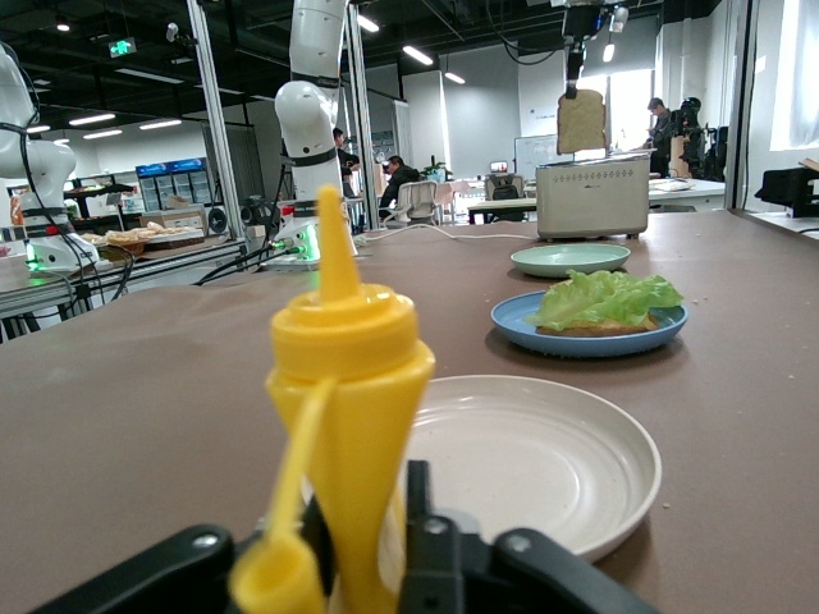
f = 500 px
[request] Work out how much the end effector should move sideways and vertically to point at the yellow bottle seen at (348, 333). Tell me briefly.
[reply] That's 0.1 inches to the left and 2.4 inches up.
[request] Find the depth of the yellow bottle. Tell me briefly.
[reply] Somewhere near 4.3 inches.
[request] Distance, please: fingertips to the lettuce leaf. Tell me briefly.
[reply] Approximately 17.3 inches.
